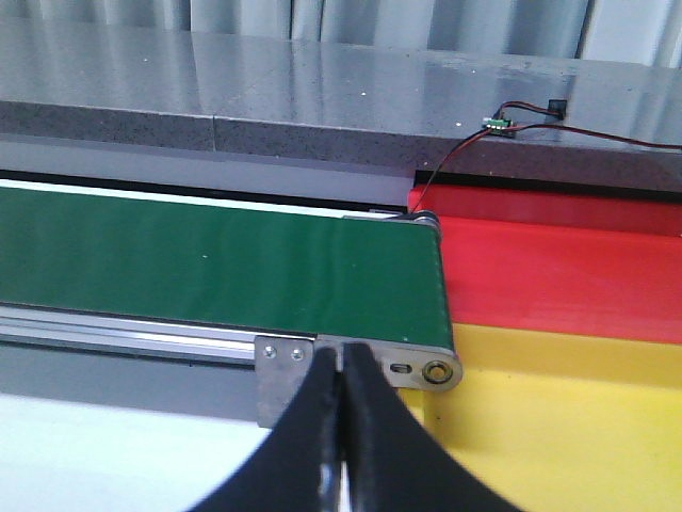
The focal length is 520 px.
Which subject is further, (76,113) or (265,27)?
(265,27)

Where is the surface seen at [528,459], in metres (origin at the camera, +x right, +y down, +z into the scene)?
(0.110, 0.125, 0.306)

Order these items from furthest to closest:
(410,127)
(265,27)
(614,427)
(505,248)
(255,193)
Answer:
(265,27), (255,193), (410,127), (505,248), (614,427)

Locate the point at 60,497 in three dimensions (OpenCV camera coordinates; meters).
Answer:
(-0.145, 0.132, 0.276)

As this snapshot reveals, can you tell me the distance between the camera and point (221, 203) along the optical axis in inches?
23.44

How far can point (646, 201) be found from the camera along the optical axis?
1.842 feet

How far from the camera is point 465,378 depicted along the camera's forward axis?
364 millimetres

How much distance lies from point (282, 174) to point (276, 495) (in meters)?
0.541

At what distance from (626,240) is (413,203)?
0.224 meters

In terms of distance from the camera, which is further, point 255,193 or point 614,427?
point 255,193

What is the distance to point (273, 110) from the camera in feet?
1.949

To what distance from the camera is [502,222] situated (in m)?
0.579

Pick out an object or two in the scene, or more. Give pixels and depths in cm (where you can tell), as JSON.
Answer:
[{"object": "red tray", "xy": [553, 267], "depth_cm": 50.0}, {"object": "thin wire", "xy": [464, 144]}, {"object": "yellow tray", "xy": [553, 416], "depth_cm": 33.6}]

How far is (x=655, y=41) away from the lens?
1067 mm

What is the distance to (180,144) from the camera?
0.573m

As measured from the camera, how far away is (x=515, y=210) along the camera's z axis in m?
0.574

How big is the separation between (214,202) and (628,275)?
0.431m

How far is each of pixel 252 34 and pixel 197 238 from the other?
2.800 feet
